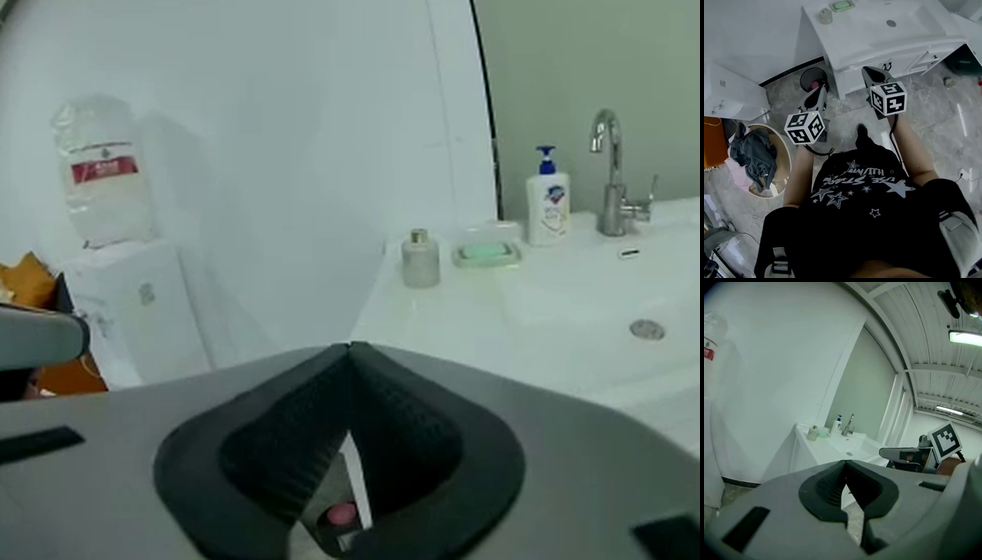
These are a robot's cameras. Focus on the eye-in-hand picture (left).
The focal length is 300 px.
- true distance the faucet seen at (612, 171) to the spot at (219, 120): 101.2 centimetres
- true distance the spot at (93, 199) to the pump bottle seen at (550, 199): 123.3 centimetres
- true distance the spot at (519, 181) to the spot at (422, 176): 27.2 centimetres
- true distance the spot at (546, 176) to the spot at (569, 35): 43.1 centimetres
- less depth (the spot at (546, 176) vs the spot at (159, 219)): the spot at (546, 176)
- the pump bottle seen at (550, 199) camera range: 52.4 centimetres
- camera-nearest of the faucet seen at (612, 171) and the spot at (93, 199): the faucet seen at (612, 171)
